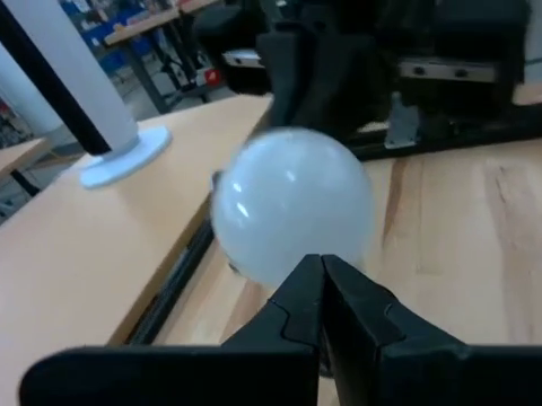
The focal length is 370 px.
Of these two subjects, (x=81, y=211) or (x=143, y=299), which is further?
(x=81, y=211)

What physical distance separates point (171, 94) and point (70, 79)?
235.8 cm

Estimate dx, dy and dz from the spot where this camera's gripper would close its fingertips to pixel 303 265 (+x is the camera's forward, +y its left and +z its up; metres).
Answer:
(-0.013, 0.007, 0.004)

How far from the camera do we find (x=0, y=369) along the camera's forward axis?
57.8 centimetres

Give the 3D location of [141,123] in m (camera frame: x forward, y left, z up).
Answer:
(1.378, 0.478, 0.295)

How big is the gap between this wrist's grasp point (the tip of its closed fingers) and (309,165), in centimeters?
3.5

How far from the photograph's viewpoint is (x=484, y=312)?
35.3 cm

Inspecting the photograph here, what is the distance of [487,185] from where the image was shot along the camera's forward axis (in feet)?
1.589

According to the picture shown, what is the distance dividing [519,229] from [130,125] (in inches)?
39.08

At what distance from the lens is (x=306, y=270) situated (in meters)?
0.091

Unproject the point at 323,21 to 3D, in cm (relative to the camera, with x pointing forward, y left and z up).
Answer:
(19.5, -2.8, 9.7)

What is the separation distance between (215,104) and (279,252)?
118.4cm

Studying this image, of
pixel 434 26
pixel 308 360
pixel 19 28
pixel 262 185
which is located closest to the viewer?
pixel 308 360

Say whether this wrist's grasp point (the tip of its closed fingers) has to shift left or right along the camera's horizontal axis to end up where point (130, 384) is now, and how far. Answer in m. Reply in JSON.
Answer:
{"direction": "left", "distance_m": 0.028}

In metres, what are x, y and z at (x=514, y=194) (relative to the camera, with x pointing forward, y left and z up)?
(0.454, -0.313, 0.011)

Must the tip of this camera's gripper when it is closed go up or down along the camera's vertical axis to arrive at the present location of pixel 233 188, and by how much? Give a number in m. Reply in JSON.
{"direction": "up", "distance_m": 0.025}

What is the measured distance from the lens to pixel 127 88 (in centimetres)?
383.8

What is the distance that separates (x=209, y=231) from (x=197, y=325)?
182 mm

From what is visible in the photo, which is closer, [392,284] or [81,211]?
[392,284]

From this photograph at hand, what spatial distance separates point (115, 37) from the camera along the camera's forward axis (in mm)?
2634

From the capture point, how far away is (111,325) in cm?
55.2

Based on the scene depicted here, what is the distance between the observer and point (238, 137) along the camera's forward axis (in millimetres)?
929

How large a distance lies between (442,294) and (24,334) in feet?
2.160

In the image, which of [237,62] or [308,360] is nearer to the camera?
[308,360]

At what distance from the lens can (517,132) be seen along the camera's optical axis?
0.520 meters

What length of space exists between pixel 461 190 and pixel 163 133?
0.889 m

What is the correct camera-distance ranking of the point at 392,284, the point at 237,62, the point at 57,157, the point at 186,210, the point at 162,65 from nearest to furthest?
the point at 237,62 < the point at 392,284 < the point at 186,210 < the point at 162,65 < the point at 57,157
